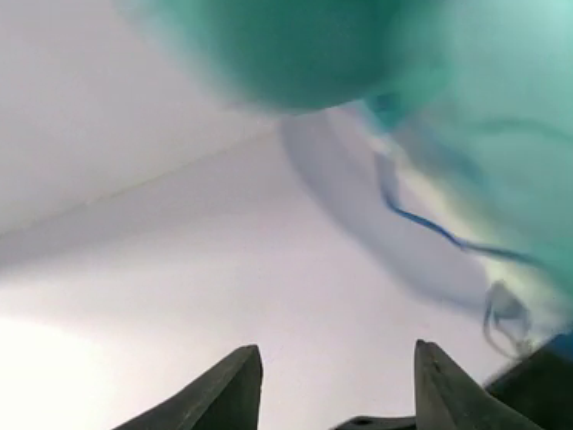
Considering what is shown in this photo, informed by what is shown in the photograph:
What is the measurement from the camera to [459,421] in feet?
0.292

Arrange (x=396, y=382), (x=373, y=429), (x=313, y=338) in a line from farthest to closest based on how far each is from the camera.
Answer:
(x=313, y=338) > (x=396, y=382) > (x=373, y=429)

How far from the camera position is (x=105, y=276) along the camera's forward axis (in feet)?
3.137

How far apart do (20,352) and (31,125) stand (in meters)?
0.390

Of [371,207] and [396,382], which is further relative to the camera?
[371,207]

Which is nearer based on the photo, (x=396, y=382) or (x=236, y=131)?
(x=396, y=382)

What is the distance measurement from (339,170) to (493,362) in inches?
13.29

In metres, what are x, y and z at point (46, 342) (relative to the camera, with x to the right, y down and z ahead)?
(-0.364, 0.197, 0.960)

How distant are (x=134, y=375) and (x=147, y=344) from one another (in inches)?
1.85

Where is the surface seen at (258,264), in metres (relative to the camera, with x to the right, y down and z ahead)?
(-0.039, 0.070, 0.865)

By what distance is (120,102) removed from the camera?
756mm

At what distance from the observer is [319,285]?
81.9cm

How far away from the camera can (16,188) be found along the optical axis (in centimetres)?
91.1

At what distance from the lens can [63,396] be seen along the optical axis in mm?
917

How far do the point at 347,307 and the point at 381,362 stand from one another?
8.7 centimetres

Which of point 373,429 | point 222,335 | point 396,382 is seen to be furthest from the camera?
point 222,335

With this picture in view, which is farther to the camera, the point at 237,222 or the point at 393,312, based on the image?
the point at 237,222

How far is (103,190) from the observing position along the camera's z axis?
953 mm

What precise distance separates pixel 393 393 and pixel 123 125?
0.475 metres

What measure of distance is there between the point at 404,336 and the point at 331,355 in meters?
0.099

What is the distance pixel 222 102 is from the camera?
0.789m

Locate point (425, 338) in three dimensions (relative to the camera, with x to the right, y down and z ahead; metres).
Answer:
(0.175, 0.155, 0.743)

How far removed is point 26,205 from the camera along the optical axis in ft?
3.148
